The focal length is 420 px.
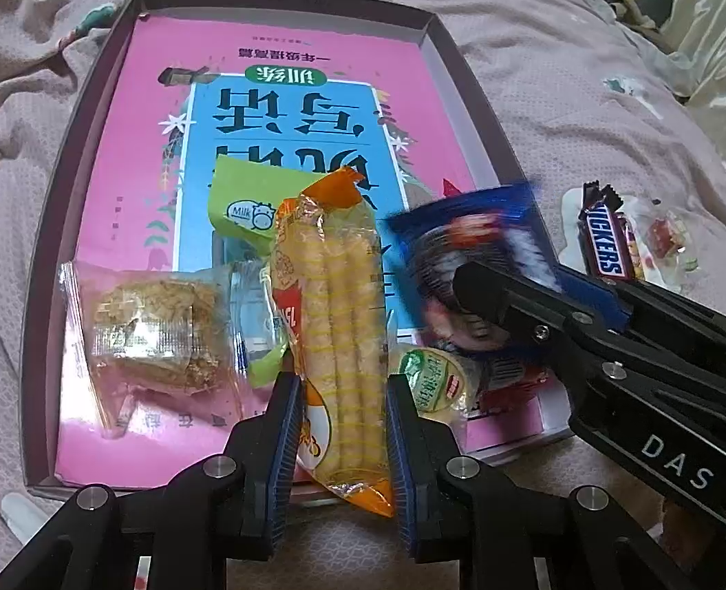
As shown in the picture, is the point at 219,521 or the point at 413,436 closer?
the point at 219,521

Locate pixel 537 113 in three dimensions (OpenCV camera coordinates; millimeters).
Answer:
(137, -139, 290)

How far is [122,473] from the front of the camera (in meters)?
0.124

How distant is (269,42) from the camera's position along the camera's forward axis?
9.54 inches

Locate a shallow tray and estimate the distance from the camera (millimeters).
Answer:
(442,33), 265 millimeters

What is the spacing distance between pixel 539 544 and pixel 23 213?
23.9cm

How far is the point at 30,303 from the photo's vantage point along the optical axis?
117 millimetres

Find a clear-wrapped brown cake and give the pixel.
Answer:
(156, 336)

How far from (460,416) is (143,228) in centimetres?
15.4

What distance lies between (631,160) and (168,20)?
36.8 centimetres

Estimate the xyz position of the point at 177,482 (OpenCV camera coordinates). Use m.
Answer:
(-0.036, 0.037, 0.072)

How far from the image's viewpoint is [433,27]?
27.3cm

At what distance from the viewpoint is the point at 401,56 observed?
272 millimetres

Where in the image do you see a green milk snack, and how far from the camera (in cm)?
(252, 208), 15.9 cm

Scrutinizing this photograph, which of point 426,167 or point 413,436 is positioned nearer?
point 413,436

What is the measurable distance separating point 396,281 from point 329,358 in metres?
0.081

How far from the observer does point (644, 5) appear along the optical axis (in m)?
1.163

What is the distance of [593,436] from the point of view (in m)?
0.088

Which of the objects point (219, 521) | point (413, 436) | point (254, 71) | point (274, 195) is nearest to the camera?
point (219, 521)

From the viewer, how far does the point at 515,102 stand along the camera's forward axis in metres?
0.291
